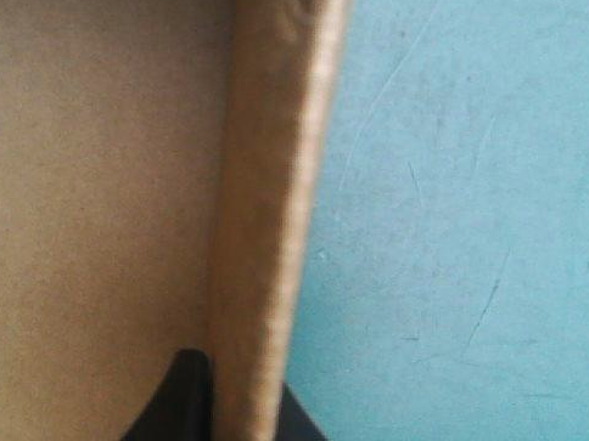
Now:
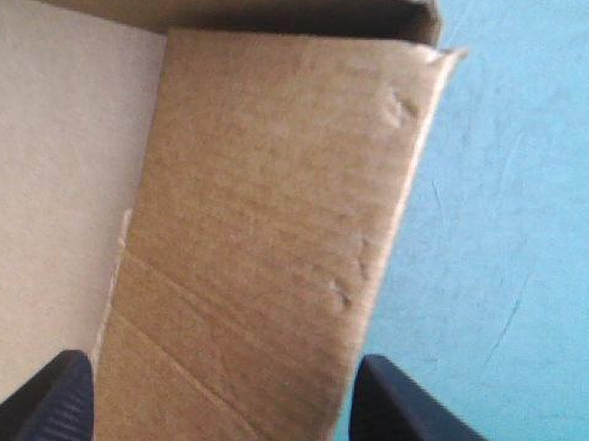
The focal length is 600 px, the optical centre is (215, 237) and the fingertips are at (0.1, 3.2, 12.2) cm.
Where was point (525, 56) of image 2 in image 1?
[494, 47]
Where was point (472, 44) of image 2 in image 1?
[444, 36]
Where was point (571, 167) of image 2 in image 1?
[543, 148]
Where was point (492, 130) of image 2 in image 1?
[465, 115]
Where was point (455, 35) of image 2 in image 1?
[427, 28]
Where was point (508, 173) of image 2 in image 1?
[482, 155]
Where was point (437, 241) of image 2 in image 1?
[415, 220]
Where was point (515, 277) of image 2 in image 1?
[494, 255]
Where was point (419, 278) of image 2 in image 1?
[398, 257]
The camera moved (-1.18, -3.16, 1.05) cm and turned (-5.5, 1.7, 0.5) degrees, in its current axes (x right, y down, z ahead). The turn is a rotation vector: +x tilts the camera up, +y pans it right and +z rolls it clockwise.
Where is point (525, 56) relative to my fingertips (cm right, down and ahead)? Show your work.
In image 1: (494, 47)
Lens distortion: small
With the camera's turn undone = (494, 47) rotated by (5.5, -1.7, -0.5) degrees = (480, -18)
Disparity in y = -18 - 56 = -74 px
Pixels from centre = -18 - 237 = -255 px
Depth = (focal length * move down - pixels from centre * move ahead) / disparity = (600 * (-3.16) - (-255) * 1.05) / (-74) = (-1896 - (-267.75)) / (-74) = -1628.25 / (-74) = 22.0 cm
Right of the camera: about 11.2 cm
Down from the camera: about -6.6 cm
From the fingertips = (right, down, depth) - fingertips = (11.2, -6.6, 22.0) - (0.1, 3.2, 12.2) = (11.1, -9.8, 9.8) cm
Between the fingers? no
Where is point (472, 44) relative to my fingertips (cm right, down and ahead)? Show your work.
In image 1: (444, 36)
Lens distortion: small
With the camera's turn undone = (444, 36) rotated by (5.5, -1.7, -0.5) degrees = (430, -30)
Disparity in y = -30 - 44 = -74 px
Pixels from centre = -30 - 237 = -267 px
Depth = (focal length * move down - pixels from centre * move ahead) / disparity = (600 * (-3.16) - (-267) * 1.05) / (-74) = (-1896 - (-280.35)) / (-74) = -1615.65 / (-74) = 21.8 cm
Right of the camera = (x - centre x) * depth / focal length = (472 - 215) * 21.8 / 600 = 9.3 cm
Down from the camera = (y - centre y) * depth / focal length = (44 - 237) * 21.8 / 600 = -7.0 cm
From the fingertips = (right, down, depth) - fingertips = (9.3, -7.0, 21.8) - (0.1, 3.2, 12.2) = (9.2, -10.2, 9.6) cm
Between the fingers? no
